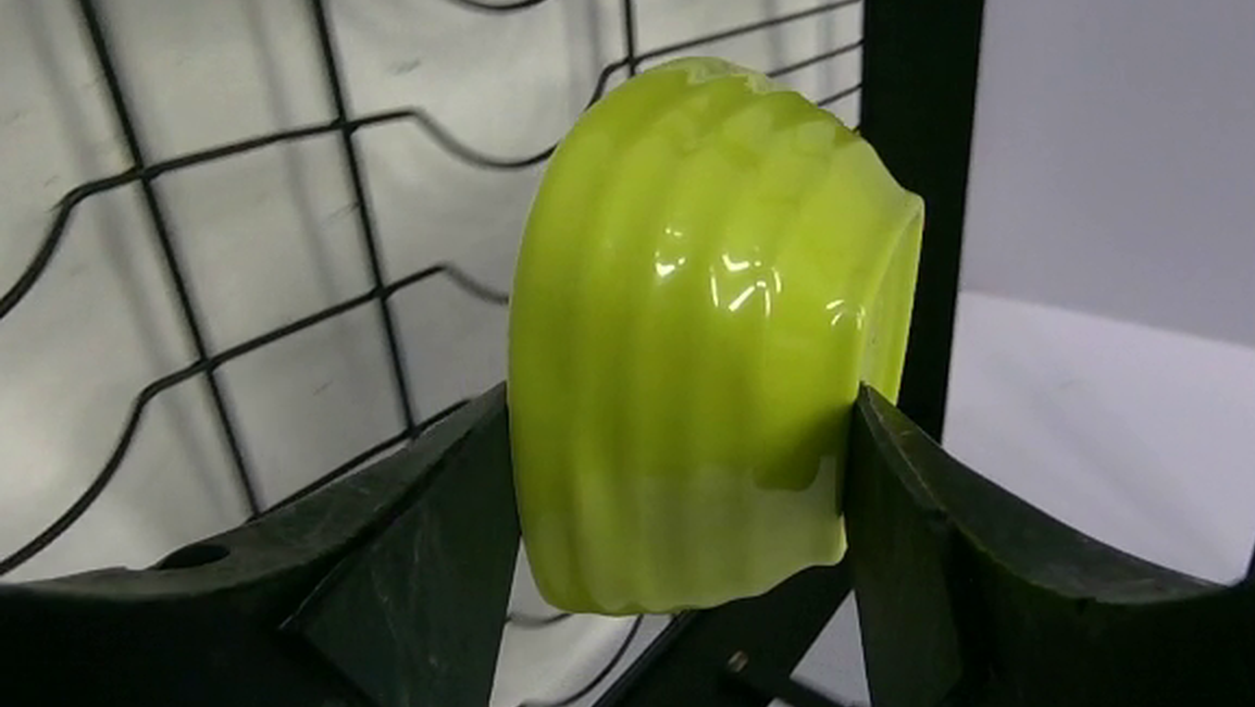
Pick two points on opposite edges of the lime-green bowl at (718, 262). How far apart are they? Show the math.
Actual size ≈ 9.7 cm
Opposite edges: (667, 611), (744, 70)
Size in the image = √((744 − 667)² + (611 − 70)²) = 546 px
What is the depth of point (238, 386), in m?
0.182
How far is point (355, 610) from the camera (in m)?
0.077
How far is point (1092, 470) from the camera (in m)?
0.436
